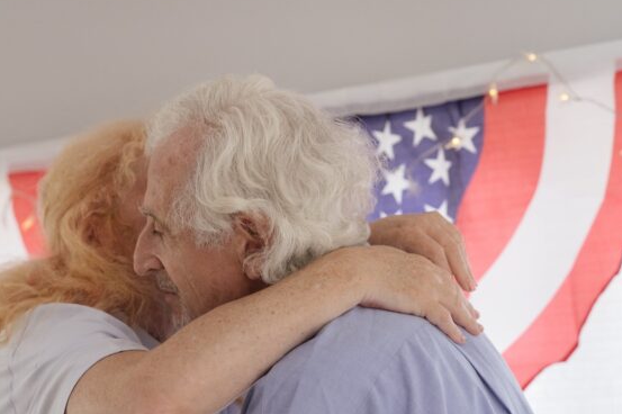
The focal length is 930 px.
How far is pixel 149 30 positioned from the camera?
281 centimetres

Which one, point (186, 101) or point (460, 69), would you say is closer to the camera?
point (186, 101)

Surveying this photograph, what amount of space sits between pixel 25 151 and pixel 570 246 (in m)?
1.60

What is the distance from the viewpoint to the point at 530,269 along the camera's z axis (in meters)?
2.30

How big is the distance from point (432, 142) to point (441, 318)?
1.35 m

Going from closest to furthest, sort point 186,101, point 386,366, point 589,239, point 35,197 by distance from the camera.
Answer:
point 386,366
point 186,101
point 589,239
point 35,197

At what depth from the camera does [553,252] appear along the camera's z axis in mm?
2284

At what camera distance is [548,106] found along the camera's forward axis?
2.33 meters

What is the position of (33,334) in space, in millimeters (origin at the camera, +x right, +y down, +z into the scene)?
(-383, 176, 1272)

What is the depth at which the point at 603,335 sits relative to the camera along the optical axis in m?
2.25

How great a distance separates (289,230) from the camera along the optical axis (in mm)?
1133

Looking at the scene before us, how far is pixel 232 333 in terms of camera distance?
1.04m

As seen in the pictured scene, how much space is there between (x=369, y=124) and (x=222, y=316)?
1482 mm

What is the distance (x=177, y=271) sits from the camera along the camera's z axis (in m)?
1.22

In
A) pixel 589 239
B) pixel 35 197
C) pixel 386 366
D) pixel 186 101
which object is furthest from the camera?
pixel 35 197

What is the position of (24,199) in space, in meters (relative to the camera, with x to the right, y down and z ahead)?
(-0.87, -0.02, 2.80)

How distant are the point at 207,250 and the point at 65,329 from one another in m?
0.23

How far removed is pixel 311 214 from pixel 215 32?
5.53ft

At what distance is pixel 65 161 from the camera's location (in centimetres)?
158

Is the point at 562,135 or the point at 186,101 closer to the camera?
the point at 186,101

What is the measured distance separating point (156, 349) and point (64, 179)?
574mm

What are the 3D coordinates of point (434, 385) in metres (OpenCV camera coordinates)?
(0.13, 0.19, 1.00)
